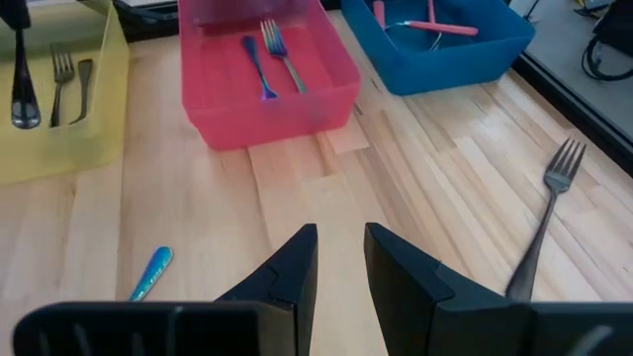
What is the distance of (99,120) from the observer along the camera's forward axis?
1.057 feet

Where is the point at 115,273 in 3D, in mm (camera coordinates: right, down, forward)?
(-176, 83, 281)

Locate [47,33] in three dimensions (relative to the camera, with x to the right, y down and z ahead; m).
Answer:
(-0.372, -0.205, 0.443)

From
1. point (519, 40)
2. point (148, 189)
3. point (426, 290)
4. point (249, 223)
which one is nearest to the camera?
point (426, 290)

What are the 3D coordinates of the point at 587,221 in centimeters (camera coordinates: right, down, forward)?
(27.0, 4.1, 31.2)

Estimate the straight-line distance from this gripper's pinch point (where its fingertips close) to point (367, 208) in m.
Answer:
0.215

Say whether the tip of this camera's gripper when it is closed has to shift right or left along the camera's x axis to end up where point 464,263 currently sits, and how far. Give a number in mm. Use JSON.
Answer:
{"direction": "right", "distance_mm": 125}

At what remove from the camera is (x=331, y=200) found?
325mm

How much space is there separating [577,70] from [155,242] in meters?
2.274

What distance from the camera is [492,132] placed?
0.382 metres

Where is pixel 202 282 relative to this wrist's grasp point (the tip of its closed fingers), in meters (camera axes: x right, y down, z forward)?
(-0.108, 0.071, 0.168)

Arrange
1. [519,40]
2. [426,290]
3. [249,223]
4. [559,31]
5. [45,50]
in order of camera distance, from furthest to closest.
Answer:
[559,31] > [45,50] > [519,40] > [249,223] > [426,290]

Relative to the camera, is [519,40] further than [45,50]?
No

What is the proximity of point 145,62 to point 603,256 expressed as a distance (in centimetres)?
59.1

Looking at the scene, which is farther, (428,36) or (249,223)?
(428,36)

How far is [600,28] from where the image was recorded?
6.012 ft

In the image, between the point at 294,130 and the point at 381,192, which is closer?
the point at 381,192

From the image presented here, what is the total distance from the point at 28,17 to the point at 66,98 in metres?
0.141

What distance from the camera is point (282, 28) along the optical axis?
0.507m

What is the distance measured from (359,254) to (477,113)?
9.79 inches

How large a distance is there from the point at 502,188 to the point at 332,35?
0.867 feet

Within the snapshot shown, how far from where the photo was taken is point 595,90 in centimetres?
166.4

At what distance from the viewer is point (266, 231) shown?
30.4cm

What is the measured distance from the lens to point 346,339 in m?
0.250

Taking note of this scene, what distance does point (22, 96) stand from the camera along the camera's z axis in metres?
0.265

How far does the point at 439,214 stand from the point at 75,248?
348mm

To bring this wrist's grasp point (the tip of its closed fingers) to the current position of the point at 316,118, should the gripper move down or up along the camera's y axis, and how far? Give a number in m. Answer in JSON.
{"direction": "up", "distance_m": 0.086}
